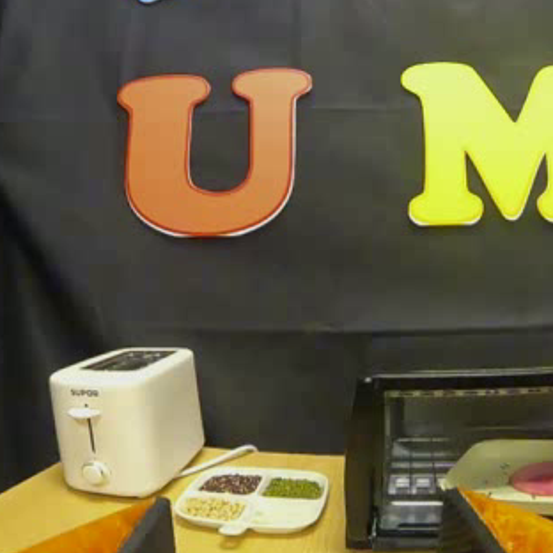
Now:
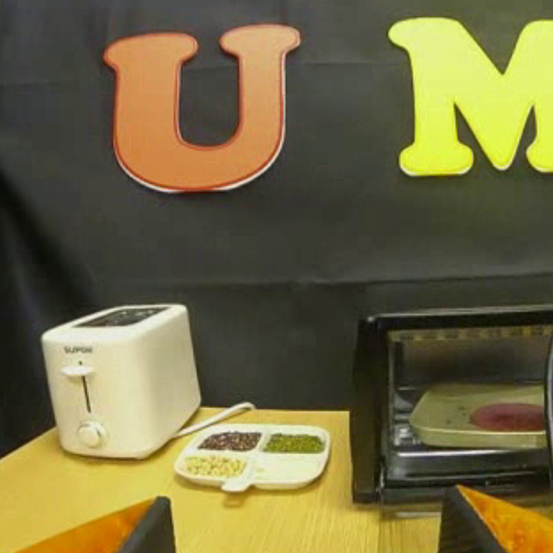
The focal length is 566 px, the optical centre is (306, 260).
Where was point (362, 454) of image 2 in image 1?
[356, 503]
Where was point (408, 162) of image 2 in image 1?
[417, 211]
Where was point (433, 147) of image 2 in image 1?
[442, 197]
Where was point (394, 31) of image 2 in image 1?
[406, 76]
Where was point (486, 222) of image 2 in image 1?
[494, 273]
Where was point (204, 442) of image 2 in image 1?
[205, 483]
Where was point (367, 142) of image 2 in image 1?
[377, 190]
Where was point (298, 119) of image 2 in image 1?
[308, 166]
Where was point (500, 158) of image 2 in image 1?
[510, 208]
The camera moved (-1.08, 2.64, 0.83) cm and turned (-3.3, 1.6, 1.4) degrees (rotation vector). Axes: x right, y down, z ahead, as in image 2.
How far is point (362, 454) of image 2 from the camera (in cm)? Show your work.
Match in image 1: (356, 503)
Lens distortion: too large to triangulate
Estimated depth ≈ 42.4 cm
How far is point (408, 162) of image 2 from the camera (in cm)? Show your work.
Match in image 1: (417, 211)
Lens distortion: too large to triangulate
Estimated depth ≈ 76.4 cm
